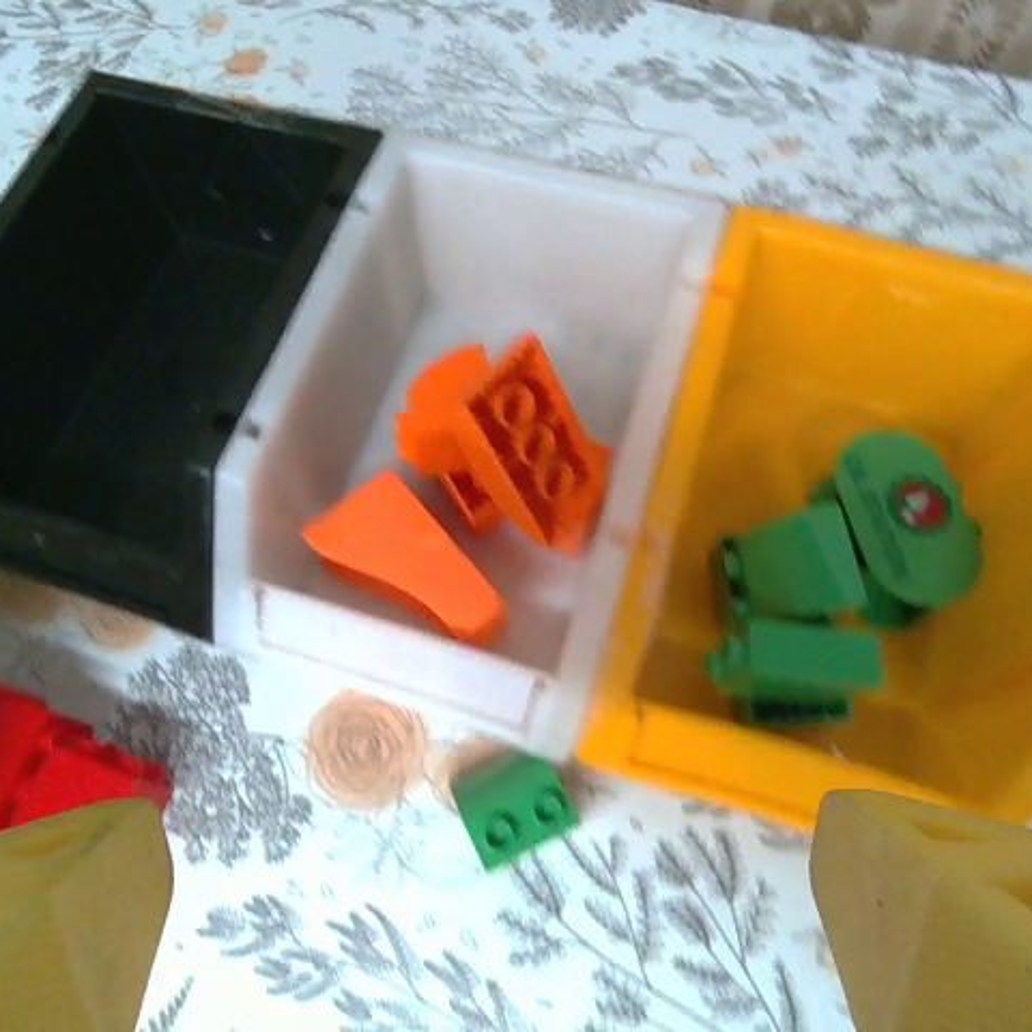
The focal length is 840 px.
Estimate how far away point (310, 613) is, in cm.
26.1
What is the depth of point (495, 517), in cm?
30.5
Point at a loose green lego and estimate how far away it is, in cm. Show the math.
Location: (512, 809)
Opposite edges: (465, 825), (563, 776)
Size in pixels = √((563 − 465)² + (825 − 776)²) = 110 px
Physical size ≈ 3.3 cm
Distance from the camera = focal length × physical size / size in pixels = 840 × 3.3 / 110 = 25.2 cm
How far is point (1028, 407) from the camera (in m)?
0.265
